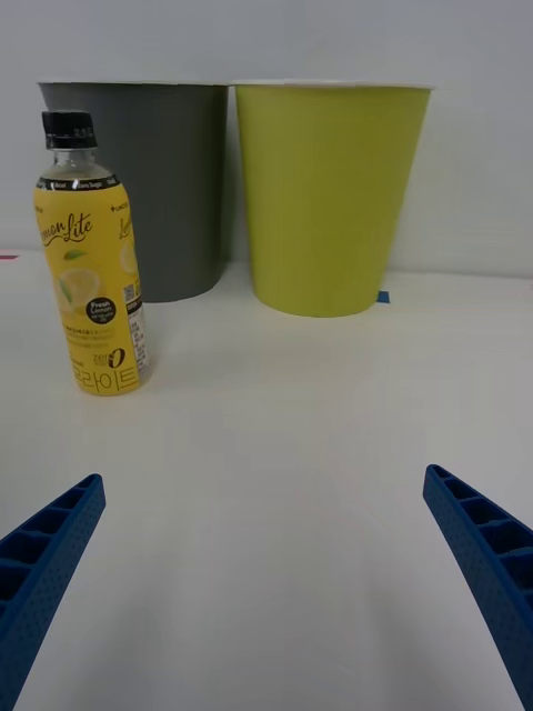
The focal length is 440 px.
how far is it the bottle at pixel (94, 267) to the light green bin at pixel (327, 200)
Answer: About 23.1 cm, straight-line.
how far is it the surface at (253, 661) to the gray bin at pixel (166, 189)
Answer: About 41.4 cm, straight-line.
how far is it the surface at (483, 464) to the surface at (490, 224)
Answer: About 41.7 cm, straight-line.
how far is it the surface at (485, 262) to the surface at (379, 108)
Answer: About 33.8 cm, straight-line.
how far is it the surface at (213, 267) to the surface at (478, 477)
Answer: About 38.9 cm, straight-line.
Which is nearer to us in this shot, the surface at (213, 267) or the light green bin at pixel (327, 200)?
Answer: The light green bin at pixel (327, 200), it seems.
